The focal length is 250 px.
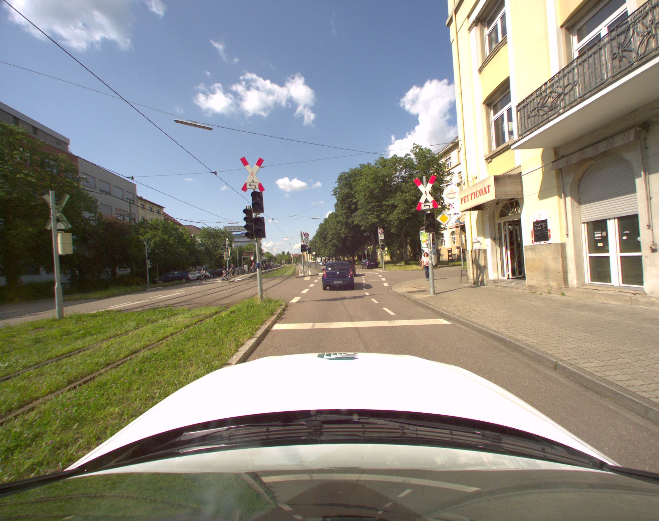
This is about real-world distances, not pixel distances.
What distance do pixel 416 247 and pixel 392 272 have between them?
39570mm

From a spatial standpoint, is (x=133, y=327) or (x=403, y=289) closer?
(x=133, y=327)

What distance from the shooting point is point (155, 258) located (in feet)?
92.9

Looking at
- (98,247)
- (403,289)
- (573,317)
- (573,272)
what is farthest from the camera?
(98,247)

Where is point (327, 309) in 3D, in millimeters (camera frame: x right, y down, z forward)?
(-216, 1606, 7978)

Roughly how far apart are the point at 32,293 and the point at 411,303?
2865 centimetres

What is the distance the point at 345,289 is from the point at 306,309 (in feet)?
17.9

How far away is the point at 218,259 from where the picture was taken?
65.3 m

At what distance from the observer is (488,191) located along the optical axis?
8323mm

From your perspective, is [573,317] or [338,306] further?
[338,306]

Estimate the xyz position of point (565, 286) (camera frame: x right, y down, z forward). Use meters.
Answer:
(6.44, 0.76, 6.88)

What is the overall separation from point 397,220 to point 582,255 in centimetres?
2099

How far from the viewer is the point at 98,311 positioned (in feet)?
34.6

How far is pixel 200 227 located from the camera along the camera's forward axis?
64.6 meters

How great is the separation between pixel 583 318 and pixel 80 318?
1442 cm

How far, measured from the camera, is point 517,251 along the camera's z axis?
32.3 ft

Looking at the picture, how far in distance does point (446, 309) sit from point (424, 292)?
3142 millimetres

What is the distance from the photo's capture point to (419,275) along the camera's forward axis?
760 inches

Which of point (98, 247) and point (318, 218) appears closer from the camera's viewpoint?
point (98, 247)

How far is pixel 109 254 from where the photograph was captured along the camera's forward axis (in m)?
26.2

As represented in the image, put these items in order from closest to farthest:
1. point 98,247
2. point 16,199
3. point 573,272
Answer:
1. point 573,272
2. point 16,199
3. point 98,247

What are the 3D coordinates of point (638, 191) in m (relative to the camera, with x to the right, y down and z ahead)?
(6.43, -1.41, 5.20)

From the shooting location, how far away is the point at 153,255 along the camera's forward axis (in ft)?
93.0
